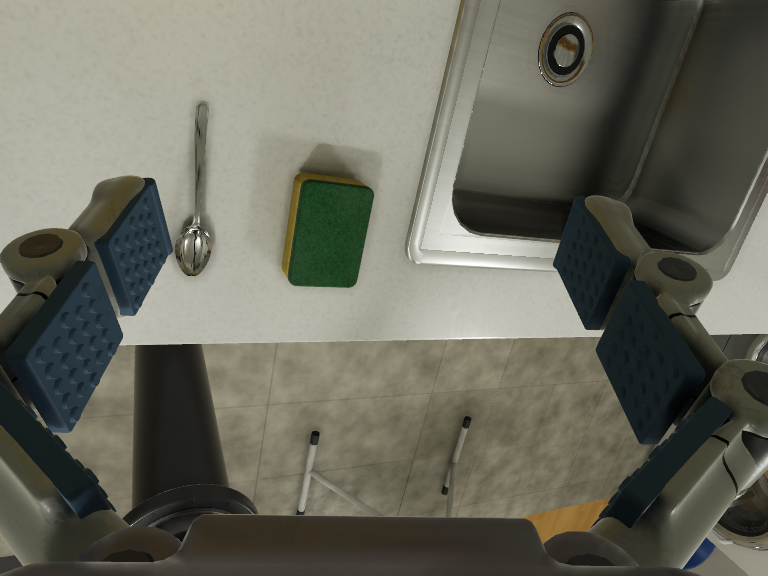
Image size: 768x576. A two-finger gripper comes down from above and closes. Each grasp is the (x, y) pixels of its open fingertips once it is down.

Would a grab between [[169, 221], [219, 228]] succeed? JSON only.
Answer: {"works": true}

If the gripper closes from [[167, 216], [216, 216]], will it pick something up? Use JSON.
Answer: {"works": true}

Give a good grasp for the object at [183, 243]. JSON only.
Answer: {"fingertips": [[178, 206], [212, 207]]}

